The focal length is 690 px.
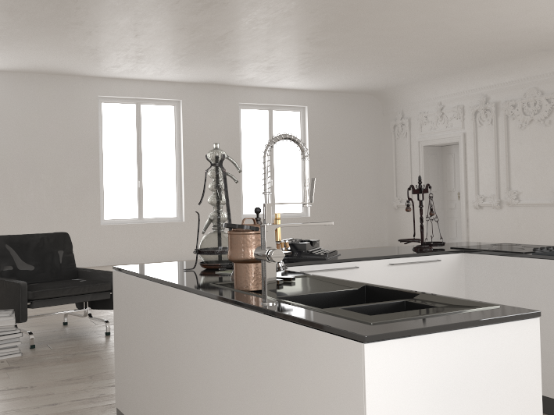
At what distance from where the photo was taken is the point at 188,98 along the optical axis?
588 inches

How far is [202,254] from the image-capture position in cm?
353

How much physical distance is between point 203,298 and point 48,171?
1170cm

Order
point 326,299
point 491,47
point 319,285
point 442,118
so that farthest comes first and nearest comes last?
point 442,118 → point 491,47 → point 319,285 → point 326,299

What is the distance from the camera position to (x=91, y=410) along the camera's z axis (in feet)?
13.8

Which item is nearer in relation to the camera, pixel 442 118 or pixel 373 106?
pixel 442 118

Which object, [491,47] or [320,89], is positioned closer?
[491,47]

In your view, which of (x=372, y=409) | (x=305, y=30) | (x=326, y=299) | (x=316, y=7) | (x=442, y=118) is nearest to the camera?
(x=372, y=409)

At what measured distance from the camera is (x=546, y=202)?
42.2 ft

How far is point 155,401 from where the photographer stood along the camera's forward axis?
10.7ft

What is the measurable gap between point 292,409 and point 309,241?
222 cm

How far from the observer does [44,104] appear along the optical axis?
44.4ft

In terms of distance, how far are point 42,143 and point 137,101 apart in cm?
216

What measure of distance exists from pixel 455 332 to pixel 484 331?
11 centimetres

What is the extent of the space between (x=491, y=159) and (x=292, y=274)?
11864 millimetres

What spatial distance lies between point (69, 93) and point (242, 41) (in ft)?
14.6

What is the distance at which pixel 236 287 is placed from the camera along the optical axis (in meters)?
2.69

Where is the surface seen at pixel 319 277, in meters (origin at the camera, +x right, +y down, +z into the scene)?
(0.19, 0.31, 3.04)

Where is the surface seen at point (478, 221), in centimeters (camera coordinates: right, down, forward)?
(427, 30, 1453)

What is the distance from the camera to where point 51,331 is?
6861mm

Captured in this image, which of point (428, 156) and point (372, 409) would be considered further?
point (428, 156)

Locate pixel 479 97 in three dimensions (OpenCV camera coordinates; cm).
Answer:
(424, -230, 1431)

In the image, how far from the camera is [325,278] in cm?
298
